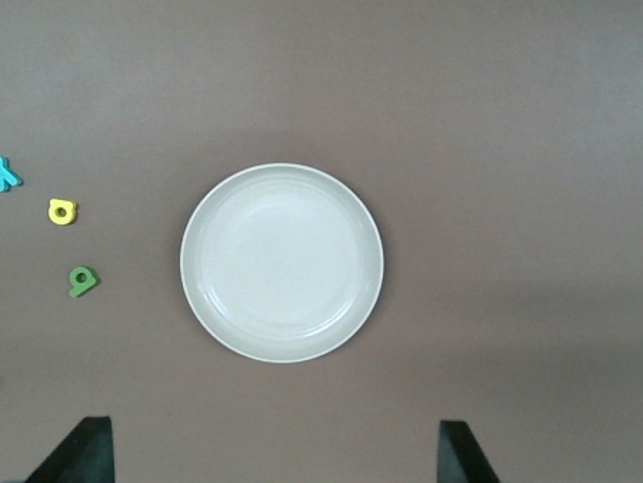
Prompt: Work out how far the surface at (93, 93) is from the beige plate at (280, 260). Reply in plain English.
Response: About 25.1 centimeters.

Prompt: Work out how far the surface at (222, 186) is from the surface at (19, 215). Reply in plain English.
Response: About 22.0 centimeters.

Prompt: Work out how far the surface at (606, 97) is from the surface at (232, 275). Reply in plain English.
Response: About 41.1 centimeters.

